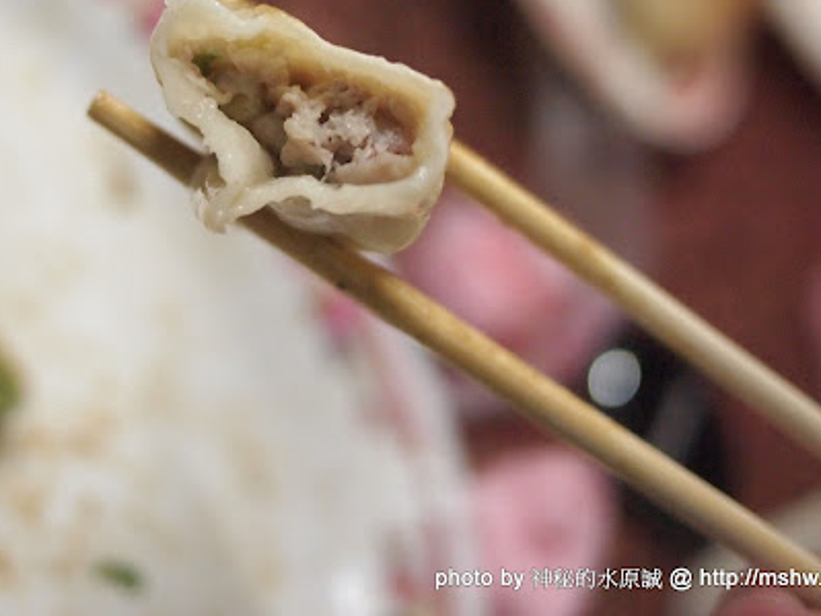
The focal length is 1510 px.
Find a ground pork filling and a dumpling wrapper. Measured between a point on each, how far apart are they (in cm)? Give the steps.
Ground pork filling: at (315, 122), depth ≈ 17.1 cm
Dumpling wrapper: at (301, 124), depth ≈ 17.0 cm
Gap in the image plane ≈ 0.2 cm
Depth gap = 17.1 - 17.0 = 0.1 cm
Total distance = sqrt(gap in the image plane^2 + depth gap^2) = sqrt(0.2^2 + 0.1^2) = 0.2 cm
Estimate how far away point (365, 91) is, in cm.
17.1
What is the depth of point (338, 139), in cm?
17.1
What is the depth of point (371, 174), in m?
0.168
